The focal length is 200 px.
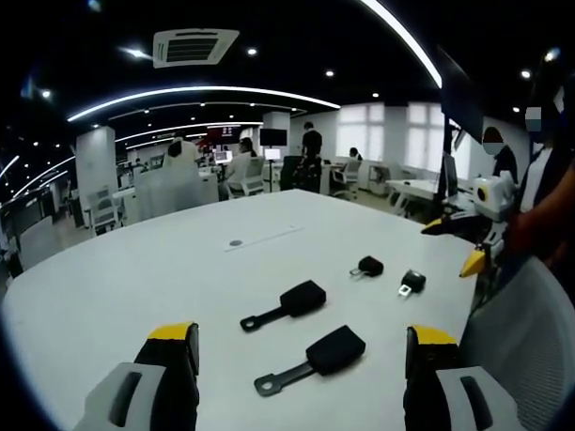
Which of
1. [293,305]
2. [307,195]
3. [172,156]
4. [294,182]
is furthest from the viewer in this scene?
[294,182]

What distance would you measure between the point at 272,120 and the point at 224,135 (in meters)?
2.801

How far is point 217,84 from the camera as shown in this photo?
11.679ft

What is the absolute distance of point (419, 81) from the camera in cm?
254.8

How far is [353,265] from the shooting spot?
462 millimetres

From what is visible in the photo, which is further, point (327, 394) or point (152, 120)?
point (152, 120)

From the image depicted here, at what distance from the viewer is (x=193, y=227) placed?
73.8 cm

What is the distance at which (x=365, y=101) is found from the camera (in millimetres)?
4057

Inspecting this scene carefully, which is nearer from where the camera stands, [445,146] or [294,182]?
[445,146]

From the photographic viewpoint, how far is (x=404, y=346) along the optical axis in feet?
0.722

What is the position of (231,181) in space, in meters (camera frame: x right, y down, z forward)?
(-0.830, -0.508, 2.851)

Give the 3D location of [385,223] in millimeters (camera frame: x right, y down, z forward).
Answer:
(399, 25, 741)

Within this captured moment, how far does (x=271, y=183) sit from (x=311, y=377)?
3.545 meters

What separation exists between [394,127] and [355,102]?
1.288 m

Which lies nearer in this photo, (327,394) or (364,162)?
(327,394)

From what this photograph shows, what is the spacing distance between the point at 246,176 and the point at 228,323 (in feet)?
8.654

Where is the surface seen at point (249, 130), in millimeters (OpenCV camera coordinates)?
(-1234, -2709, 5887)

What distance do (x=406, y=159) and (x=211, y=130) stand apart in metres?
3.877

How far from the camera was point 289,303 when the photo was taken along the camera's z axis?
0.317 meters

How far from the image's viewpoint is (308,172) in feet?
10.231

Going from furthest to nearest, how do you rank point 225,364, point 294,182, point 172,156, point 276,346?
point 294,182, point 172,156, point 276,346, point 225,364

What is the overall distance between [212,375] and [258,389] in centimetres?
7.1

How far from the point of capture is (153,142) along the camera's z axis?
5040 mm
